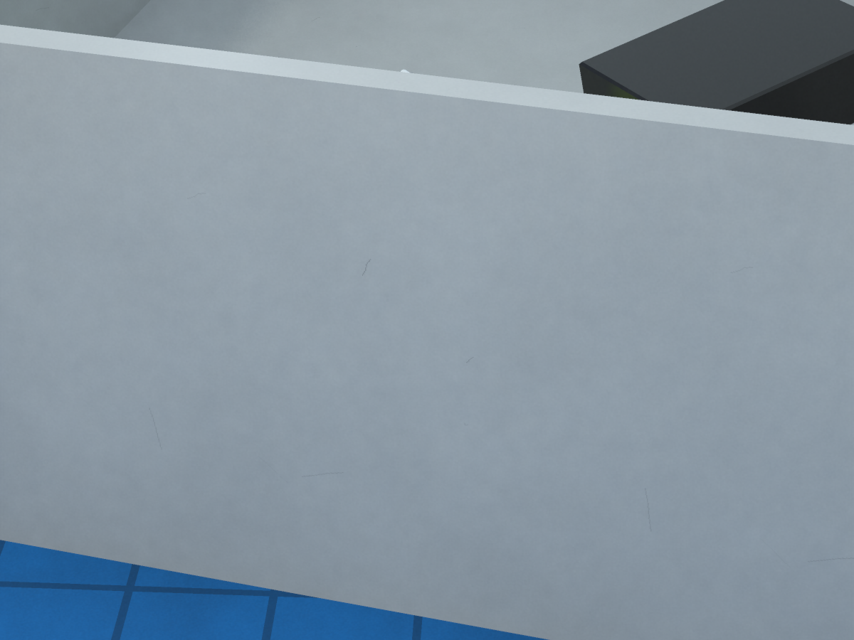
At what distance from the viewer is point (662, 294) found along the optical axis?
47.1 cm

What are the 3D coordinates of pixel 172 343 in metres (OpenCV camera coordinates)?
(-0.070, 0.006, 0.520)

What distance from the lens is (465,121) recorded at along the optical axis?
45.9cm

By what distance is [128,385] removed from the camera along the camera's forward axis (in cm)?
53.3

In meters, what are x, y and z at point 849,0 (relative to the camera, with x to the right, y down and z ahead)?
(0.206, -0.156, 0.918)

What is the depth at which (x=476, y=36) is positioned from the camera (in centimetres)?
88.2

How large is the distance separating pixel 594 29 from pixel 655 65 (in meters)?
0.329

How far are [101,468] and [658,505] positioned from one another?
0.165 m

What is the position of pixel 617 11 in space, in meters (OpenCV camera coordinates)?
(0.092, -0.149, 0.907)

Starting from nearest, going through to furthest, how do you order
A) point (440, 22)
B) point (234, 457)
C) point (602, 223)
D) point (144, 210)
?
point (602, 223)
point (144, 210)
point (234, 457)
point (440, 22)

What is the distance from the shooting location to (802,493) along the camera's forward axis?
1.615ft

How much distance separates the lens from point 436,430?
1.682 feet

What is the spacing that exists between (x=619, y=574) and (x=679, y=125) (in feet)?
0.463

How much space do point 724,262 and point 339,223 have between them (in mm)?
99

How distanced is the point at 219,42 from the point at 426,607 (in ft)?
1.323

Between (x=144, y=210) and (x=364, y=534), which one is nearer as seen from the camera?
(x=144, y=210)

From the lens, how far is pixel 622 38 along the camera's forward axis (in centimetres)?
88.1

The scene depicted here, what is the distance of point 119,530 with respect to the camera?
0.565 meters

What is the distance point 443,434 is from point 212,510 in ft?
0.265

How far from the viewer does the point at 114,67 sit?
0.477 meters

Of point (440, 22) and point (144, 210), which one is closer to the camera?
point (144, 210)

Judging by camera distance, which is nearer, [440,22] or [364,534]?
[364,534]

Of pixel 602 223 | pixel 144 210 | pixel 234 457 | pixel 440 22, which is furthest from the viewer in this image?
pixel 440 22
